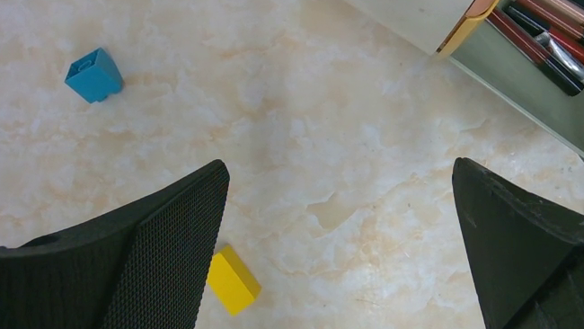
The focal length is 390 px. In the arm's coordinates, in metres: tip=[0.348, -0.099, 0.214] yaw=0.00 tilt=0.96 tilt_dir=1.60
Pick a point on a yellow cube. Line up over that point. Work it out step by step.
Yellow cube: pixel (234, 284)
Spot straight below the gripper: (348, 160)
Gap right in the image ~ -0.095 m
Gap up in the image ~ -0.102 m
Image right, in the arm's axes = (cos(yaw), sin(yaw)) = (cos(0.00), sin(0.00)) = (1.000, 0.000)
Image up, in the arm's axes = (-sin(yaw), cos(yaw)) = (0.000, 1.000)
Move = gap right * image right + gap up * image up = -0.095 * (1.000, 0.000) + (-0.102) * (0.000, 1.000) = (-0.095, -0.102) m
Goal = tip + move = (0.348, -0.099) + (-0.095, -0.102) = (0.253, -0.201) m
Distance to move = sqrt((-0.095)**2 + (-0.102)**2) = 0.139 m
Already lined up (within 0.02 m)? 0.139 >= 0.02, so no
